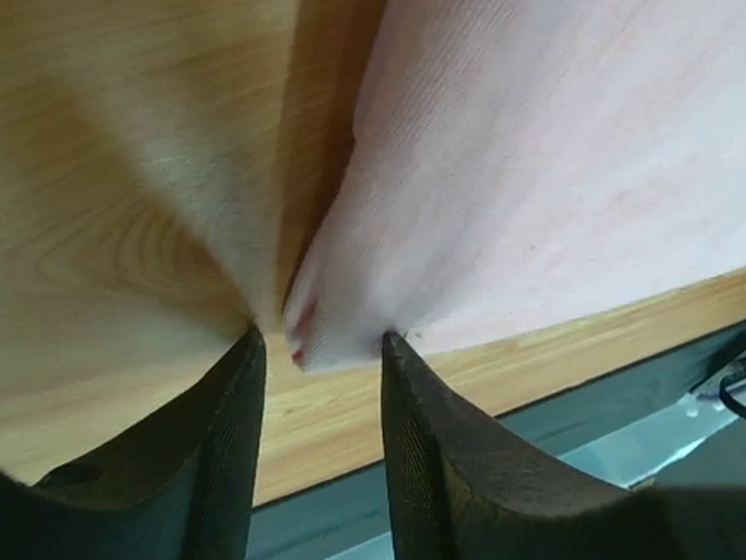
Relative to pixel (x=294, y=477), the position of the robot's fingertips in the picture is higher.
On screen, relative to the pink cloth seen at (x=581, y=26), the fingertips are lower.
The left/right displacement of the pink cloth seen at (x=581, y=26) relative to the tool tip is 3.6 cm to the right.
